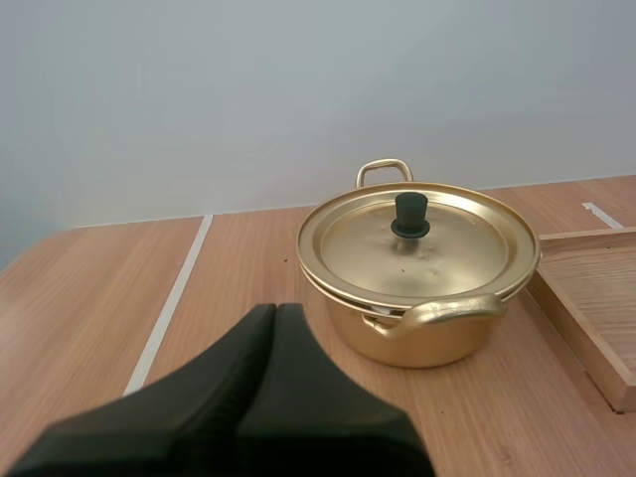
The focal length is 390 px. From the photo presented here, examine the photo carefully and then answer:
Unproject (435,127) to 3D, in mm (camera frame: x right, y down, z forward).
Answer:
(128, -127, 446)

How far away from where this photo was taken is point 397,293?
0.753 ft

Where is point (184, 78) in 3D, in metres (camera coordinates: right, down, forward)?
(-0.151, -0.171, 0.412)

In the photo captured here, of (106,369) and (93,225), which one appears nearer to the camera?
(106,369)

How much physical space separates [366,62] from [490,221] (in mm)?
223

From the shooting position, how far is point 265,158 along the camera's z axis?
462mm

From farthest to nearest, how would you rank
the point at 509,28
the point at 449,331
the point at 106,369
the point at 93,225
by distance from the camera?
1. the point at 93,225
2. the point at 509,28
3. the point at 106,369
4. the point at 449,331

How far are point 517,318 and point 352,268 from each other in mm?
146

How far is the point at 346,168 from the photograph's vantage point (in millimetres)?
470

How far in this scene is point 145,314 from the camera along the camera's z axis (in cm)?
33.9

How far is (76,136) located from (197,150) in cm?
13.8

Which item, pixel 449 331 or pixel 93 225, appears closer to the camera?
pixel 449 331

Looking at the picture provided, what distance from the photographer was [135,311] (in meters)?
0.345

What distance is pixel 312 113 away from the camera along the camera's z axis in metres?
0.436

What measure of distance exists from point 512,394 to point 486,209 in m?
0.138

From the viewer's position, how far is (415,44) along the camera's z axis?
1.315ft

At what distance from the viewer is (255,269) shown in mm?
387

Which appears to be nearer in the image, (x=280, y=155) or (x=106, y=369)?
(x=106, y=369)

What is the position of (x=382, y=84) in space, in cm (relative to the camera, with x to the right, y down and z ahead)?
(6.2, -16.7, 42.2)

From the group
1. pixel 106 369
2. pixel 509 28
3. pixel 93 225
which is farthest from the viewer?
pixel 93 225

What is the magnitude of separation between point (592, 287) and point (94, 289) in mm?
450

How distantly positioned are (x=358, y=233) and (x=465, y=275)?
3.40 inches

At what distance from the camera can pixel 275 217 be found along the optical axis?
0.481 meters
